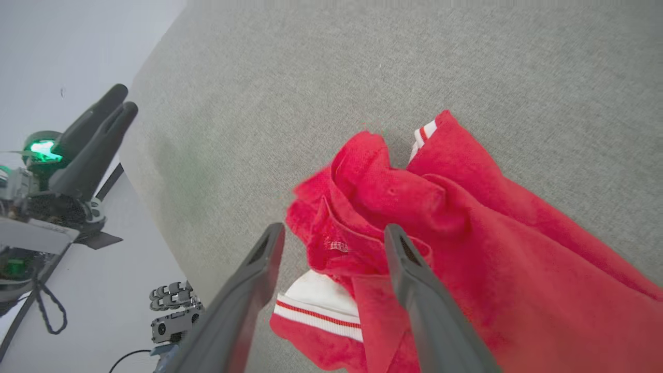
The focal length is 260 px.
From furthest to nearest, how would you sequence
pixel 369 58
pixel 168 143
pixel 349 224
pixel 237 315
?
pixel 168 143
pixel 369 58
pixel 349 224
pixel 237 315

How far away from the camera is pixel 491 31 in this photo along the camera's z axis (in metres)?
0.188

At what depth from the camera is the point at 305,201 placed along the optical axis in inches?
7.41

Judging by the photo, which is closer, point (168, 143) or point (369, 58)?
point (369, 58)

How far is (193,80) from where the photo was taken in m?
0.318

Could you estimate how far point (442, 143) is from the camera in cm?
15.2

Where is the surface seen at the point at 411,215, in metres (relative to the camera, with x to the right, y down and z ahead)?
(0.042, 0.016, 0.135)

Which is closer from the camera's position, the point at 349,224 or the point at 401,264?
the point at 401,264

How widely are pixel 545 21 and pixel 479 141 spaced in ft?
0.352

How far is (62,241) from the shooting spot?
7.03 inches

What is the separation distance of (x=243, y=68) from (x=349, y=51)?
0.416 feet

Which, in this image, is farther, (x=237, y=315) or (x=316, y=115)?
(x=316, y=115)

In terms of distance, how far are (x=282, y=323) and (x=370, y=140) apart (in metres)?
0.130

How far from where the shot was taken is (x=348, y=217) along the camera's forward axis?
14.0 centimetres

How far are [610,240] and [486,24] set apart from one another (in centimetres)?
16.8

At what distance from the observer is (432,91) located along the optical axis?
0.620 ft

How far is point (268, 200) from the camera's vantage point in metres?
0.225

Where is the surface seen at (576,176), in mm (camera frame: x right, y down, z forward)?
(143, -6, 144)

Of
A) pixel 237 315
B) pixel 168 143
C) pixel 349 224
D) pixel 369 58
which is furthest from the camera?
pixel 168 143

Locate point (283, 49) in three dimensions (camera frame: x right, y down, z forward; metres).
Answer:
(-0.049, -0.141, 0.263)

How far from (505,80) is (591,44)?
0.061 m

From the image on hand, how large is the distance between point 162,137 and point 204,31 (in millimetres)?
158

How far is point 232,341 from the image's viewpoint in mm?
60
